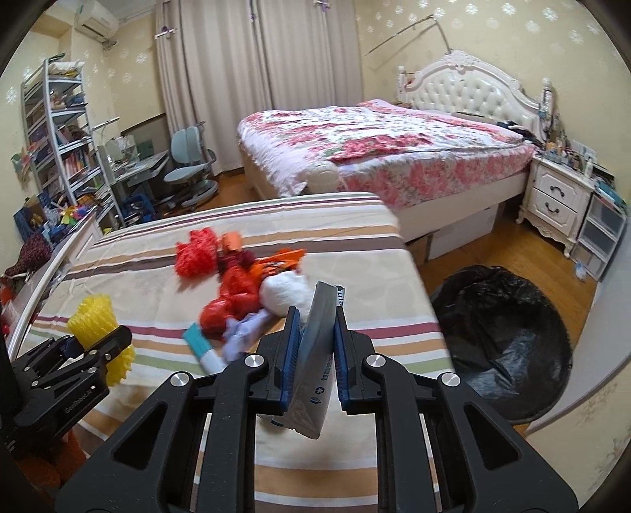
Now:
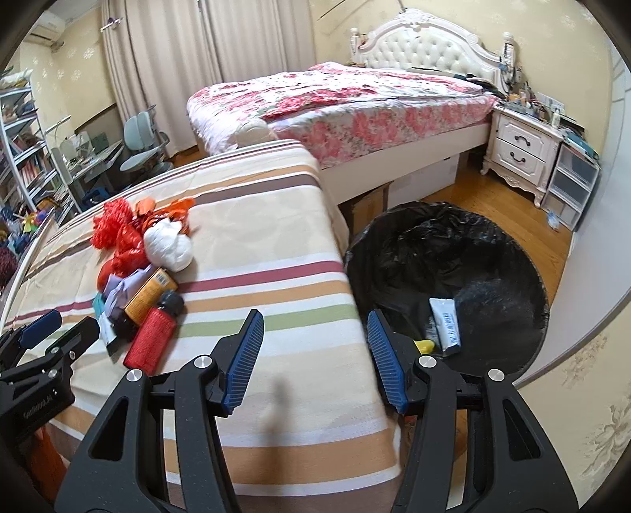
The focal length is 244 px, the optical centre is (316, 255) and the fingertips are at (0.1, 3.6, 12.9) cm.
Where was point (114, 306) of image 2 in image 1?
[238, 351]
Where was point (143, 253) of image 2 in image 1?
[258, 298]
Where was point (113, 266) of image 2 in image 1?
[224, 307]
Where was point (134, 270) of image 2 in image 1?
[247, 314]
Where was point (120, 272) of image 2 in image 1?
[231, 314]
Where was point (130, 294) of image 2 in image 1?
[252, 340]
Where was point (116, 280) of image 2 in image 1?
[235, 324]
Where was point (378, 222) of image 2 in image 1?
[447, 282]
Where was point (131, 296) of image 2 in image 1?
[252, 341]
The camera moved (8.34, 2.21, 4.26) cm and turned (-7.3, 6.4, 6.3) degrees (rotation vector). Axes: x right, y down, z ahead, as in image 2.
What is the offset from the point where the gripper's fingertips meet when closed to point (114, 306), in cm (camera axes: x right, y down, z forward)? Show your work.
Match in image 1: (238, 351)
Lens distortion: too large to triangulate
Estimated depth ~ 13.8 cm
Right of the camera ~ -15.7 cm
Down from the camera ~ 4.0 cm
Offset = (right, down, depth) - fingertips = (-15.7, 4.0, 13.8) - (0.1, 3.6, 12.9) = (-15.8, 0.4, 0.9) cm
Between the fingers? no
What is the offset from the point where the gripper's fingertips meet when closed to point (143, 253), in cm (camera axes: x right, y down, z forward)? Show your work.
Match in image 1: (258, 298)
Lens distortion: too large to triangulate
Estimated depth ~ 18.8 cm
Right of the camera ~ -16.3 cm
Down from the camera ~ -0.2 cm
Offset = (right, down, depth) - fingertips = (-16.3, -0.2, 18.8) - (0.1, 3.6, 12.9) = (-16.4, -3.8, 5.9) cm
Between the fingers? no
